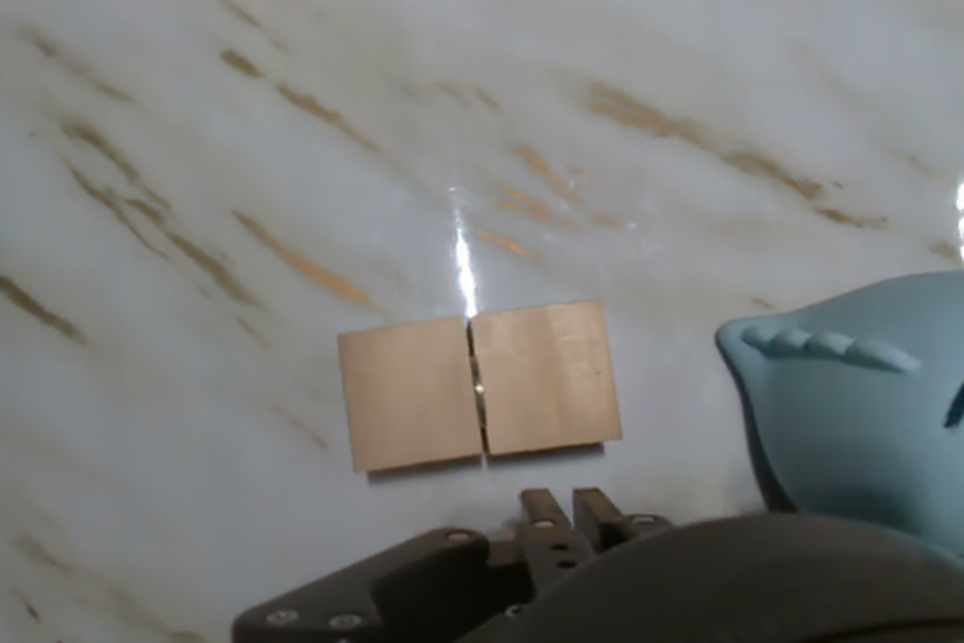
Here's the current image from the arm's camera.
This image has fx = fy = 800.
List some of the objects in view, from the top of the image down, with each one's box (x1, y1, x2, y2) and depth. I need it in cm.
1. wooden block: [471, 302, 621, 455], 28.4 cm
2. wooden block: [339, 318, 482, 472], 28.5 cm

